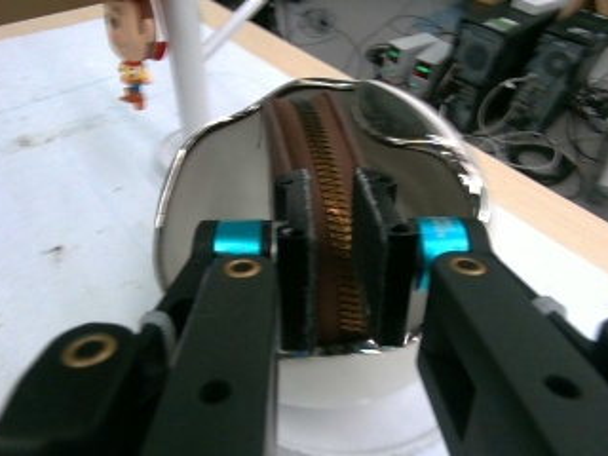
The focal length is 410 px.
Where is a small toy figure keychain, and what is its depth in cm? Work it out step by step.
Position in the image: (139, 42)
Edge pixels: (118, 56), (164, 47)
Size in the image = sqrt((164 - 118)**2 + (56 - 47)**2) = 47 px
Physical size ~ 2.5 cm
Depth = focal length * physical size / size in the image = 410 * 2.5 / 47 = 21.8 cm
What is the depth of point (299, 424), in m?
0.173
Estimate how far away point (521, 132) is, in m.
1.446
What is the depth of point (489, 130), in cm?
145.3
